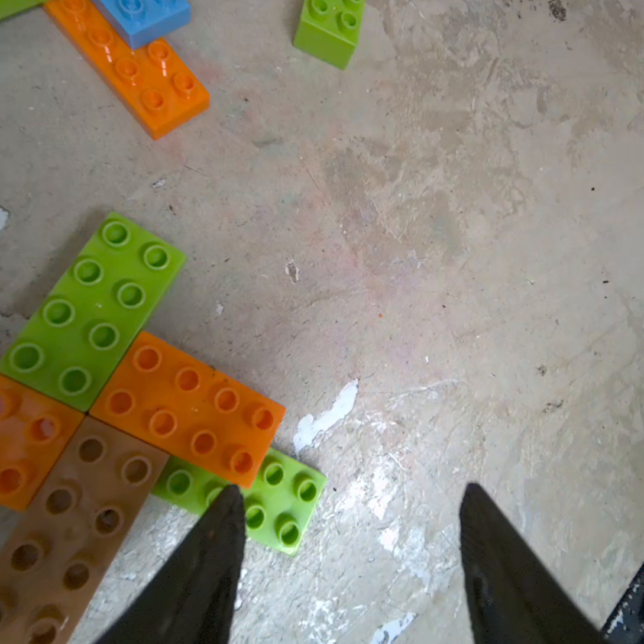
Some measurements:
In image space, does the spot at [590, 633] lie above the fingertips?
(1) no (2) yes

1

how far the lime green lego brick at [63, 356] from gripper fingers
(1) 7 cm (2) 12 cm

2

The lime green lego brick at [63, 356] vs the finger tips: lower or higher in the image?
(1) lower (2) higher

2

